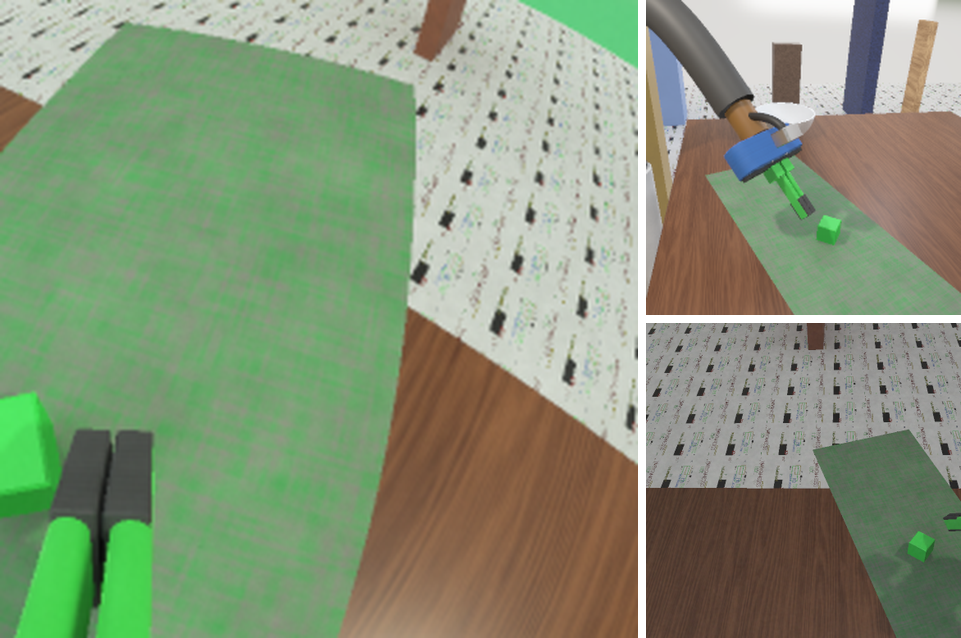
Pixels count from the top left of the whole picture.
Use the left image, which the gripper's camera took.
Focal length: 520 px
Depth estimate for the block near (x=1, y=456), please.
136 mm
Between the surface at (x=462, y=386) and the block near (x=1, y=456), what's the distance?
193 mm
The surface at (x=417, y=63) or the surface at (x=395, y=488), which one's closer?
the surface at (x=395, y=488)
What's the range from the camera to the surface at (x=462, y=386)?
236 mm
